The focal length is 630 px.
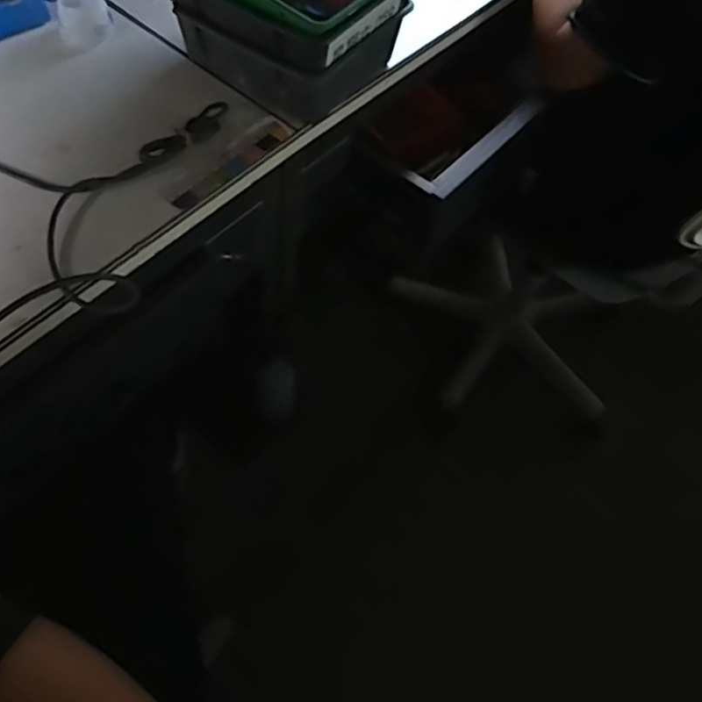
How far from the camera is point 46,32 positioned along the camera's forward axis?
0.59m

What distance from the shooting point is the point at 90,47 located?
0.59 meters

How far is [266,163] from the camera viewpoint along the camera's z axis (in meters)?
0.55

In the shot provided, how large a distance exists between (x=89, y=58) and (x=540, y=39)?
0.50 meters

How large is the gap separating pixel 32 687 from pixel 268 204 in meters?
0.44

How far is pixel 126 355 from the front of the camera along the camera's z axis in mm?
584

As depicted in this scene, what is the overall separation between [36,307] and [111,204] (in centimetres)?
10.7

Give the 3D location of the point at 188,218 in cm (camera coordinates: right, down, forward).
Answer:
(-13.6, -11.3, 51.0)

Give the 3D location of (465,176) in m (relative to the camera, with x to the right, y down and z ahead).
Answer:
(0.125, -0.194, 0.689)

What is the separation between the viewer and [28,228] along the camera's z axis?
0.46m

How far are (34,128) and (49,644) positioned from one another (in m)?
0.41

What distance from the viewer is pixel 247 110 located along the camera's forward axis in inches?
21.97

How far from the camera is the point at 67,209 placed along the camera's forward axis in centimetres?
48.3

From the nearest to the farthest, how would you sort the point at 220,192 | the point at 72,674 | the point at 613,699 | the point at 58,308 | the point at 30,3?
1. the point at 72,674
2. the point at 58,308
3. the point at 220,192
4. the point at 30,3
5. the point at 613,699

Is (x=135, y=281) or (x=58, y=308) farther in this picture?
(x=135, y=281)

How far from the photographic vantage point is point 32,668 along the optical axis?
40.1 centimetres

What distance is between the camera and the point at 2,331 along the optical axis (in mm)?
435

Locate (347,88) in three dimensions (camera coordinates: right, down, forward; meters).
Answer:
(-0.002, -0.252, 0.575)

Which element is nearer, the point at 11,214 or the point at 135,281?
the point at 11,214

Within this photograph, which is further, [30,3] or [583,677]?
[583,677]

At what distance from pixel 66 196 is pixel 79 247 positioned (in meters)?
0.05

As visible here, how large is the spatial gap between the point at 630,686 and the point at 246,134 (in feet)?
3.77

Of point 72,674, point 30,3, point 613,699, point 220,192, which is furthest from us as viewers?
point 613,699
